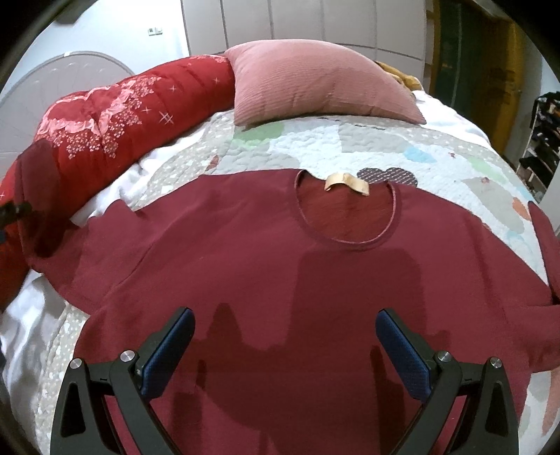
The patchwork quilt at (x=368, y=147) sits two hundred seventy-two millimetres from the camera.
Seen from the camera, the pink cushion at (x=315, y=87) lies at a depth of two hundred eighty-nine millimetres.
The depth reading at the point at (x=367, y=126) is three hundred twelve millimetres.
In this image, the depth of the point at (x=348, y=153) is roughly two hundred sixty-six millimetres.
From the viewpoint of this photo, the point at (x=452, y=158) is two hundred sixty-one millimetres away.
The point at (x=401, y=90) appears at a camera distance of three hundred seventeen millimetres.
